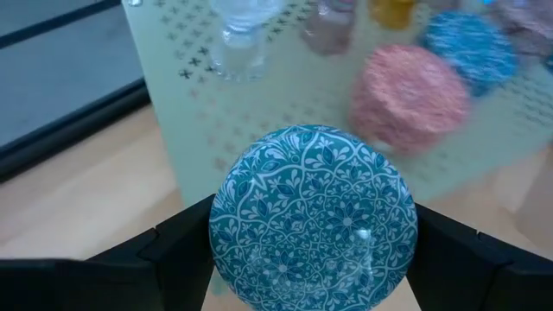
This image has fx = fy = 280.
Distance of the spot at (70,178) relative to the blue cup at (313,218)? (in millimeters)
About 275 mm
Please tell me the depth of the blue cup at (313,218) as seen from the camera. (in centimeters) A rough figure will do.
About 8 cm
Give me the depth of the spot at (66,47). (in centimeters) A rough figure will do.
About 126 cm
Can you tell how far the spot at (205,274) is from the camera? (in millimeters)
About 87 mm
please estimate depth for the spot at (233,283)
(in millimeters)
About 85 mm
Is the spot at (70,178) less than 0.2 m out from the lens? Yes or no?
No
